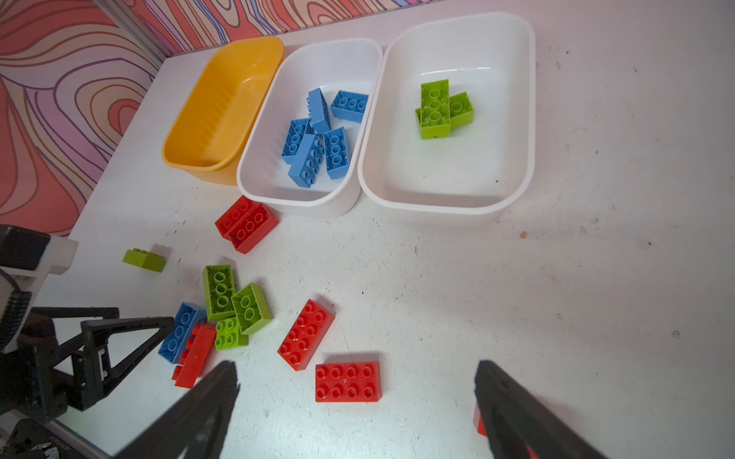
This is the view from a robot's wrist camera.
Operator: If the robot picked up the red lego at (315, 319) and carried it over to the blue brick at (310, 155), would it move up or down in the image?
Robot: Up.
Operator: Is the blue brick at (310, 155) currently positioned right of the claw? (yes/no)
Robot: No.
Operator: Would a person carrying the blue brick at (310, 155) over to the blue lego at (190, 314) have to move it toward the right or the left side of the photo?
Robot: Left.
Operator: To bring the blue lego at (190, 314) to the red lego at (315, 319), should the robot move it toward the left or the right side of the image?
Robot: Right.
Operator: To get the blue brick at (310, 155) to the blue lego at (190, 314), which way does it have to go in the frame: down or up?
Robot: Down.
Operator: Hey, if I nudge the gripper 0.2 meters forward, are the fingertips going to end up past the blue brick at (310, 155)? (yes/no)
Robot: No.
